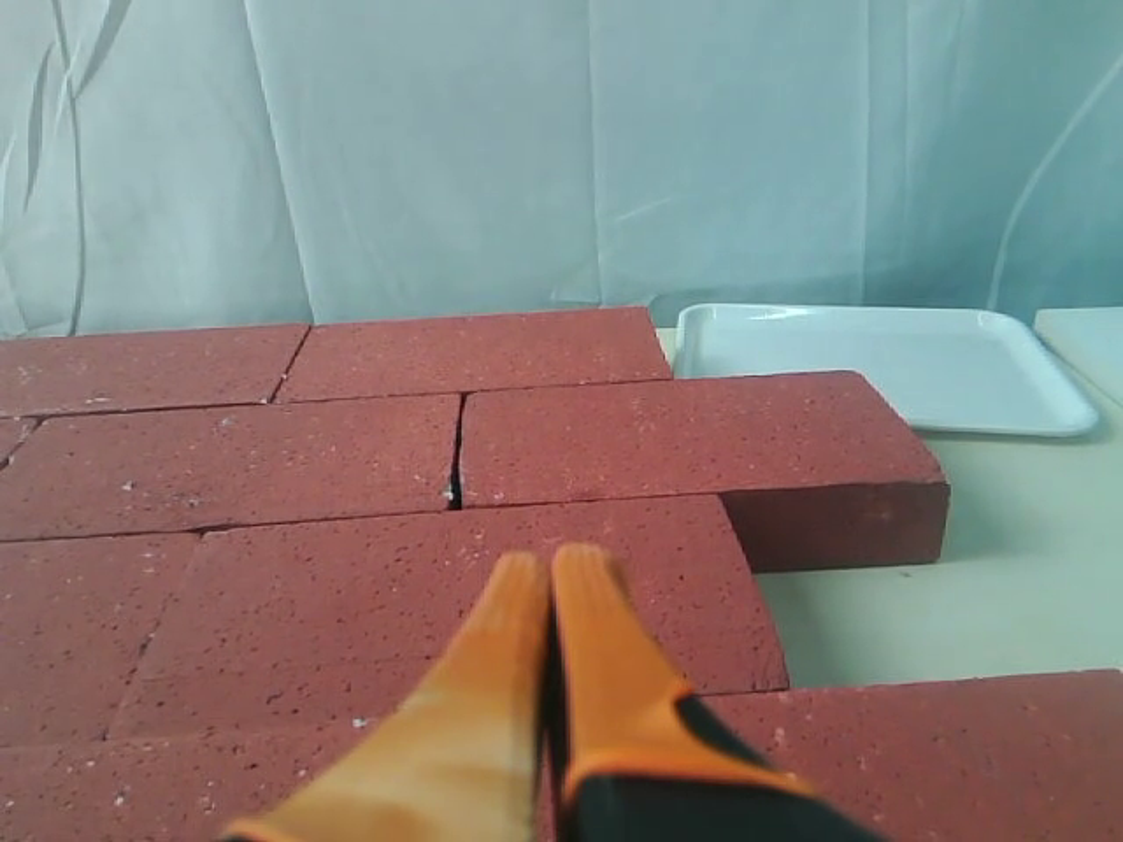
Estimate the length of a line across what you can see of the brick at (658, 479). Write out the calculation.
Physical span ≈ 23.2 cm
Opposite edges: (464, 490), (937, 464)
Span in the image = √((937 - 464)² + (490 - 464)²) = 474 px
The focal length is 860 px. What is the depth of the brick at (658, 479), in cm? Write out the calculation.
Depth = focal length · physical span / span in the image = 860 · 23.2 / 474 = 42.1 cm
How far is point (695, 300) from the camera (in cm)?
73.0
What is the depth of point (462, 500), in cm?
41.3
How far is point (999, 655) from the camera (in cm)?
38.2
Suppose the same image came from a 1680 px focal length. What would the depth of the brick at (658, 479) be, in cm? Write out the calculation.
Depth = focal length · physical span / span in the image = 1680 · 23.2 / 474 = 82.2 cm
